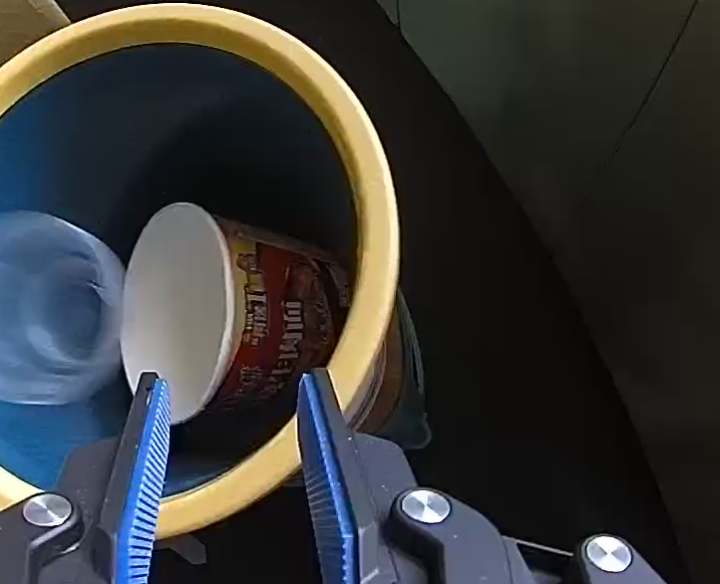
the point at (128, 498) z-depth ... 79 millimetres.
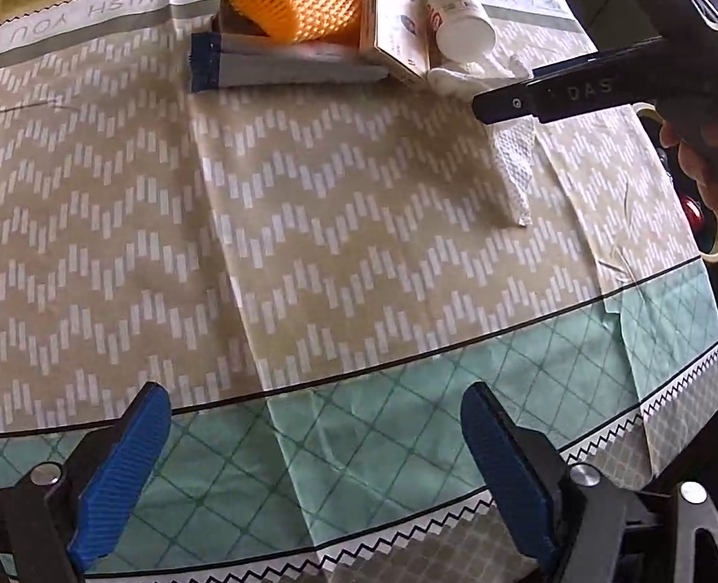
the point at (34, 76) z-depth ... 210 millimetres.
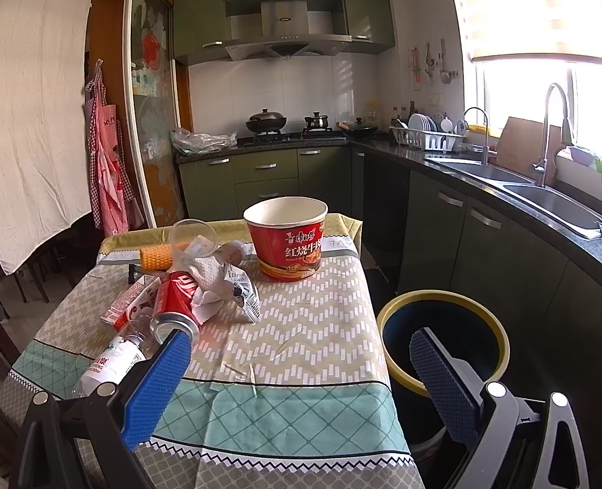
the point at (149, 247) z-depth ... 441 millimetres.
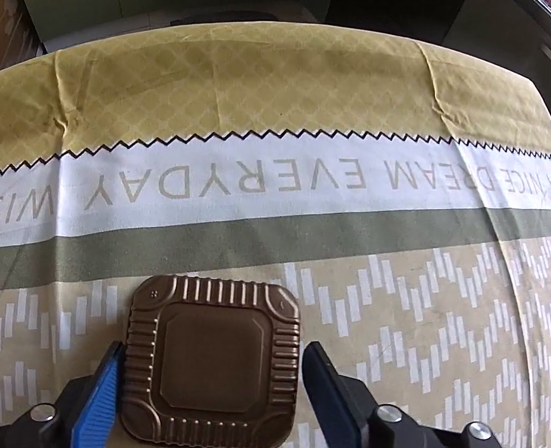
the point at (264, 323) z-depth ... 106 millimetres.
